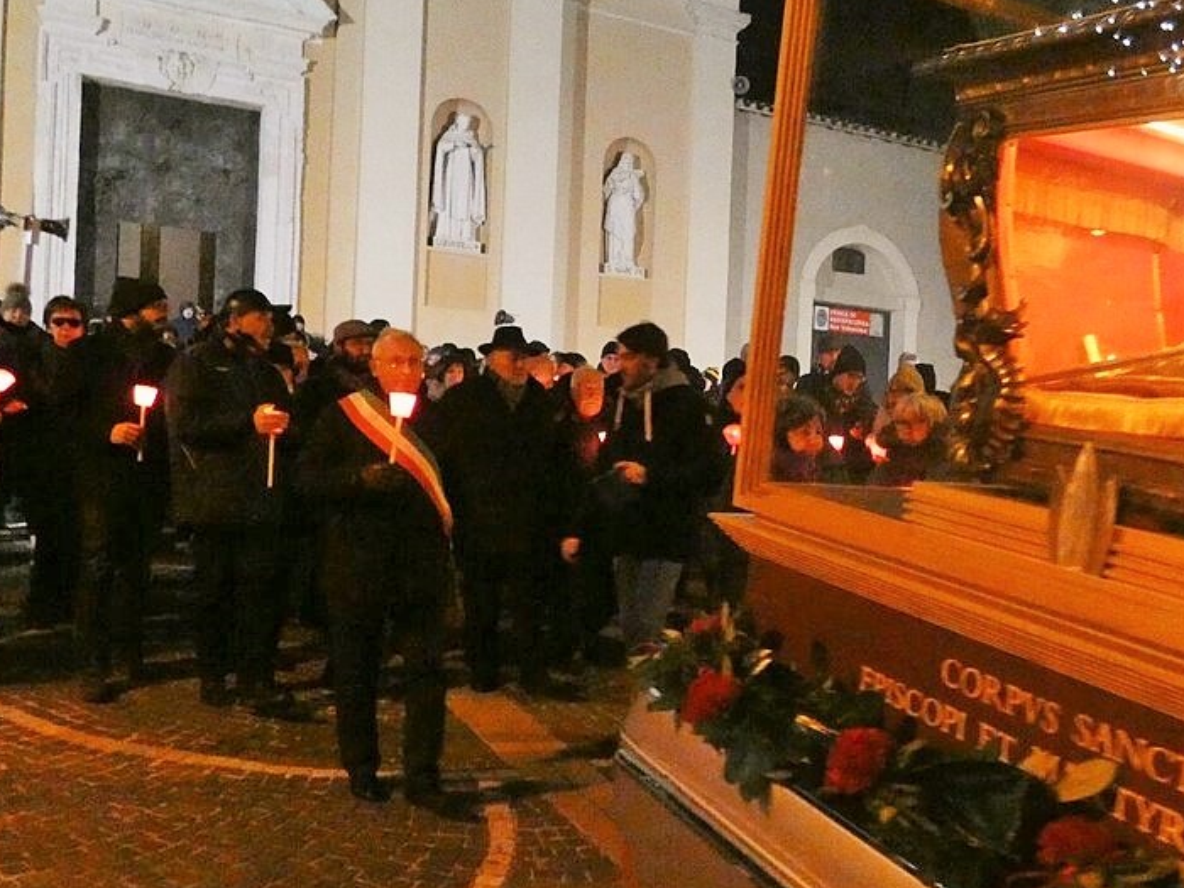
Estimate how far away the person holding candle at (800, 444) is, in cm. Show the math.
Edges: (802, 395), (802, 483)
Physical size ≈ 24.6 cm
Size in the image = 483 − 395 = 88 px
Focal length ≈ 1350 px
Distance from the camera = focal length × physical size ÷ size in the image = 1350 × 24.6 ÷ 88 = 377.4 cm
